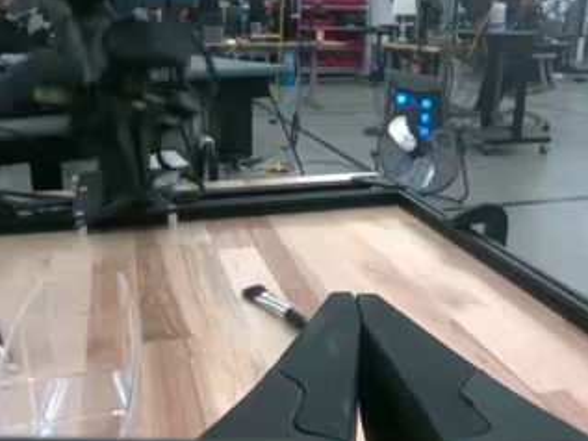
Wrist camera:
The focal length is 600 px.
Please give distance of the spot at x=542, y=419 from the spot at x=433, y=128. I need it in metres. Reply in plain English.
approx 3.63 metres
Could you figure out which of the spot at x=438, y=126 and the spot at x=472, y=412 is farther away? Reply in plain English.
the spot at x=438, y=126
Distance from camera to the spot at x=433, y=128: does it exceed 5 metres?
nope
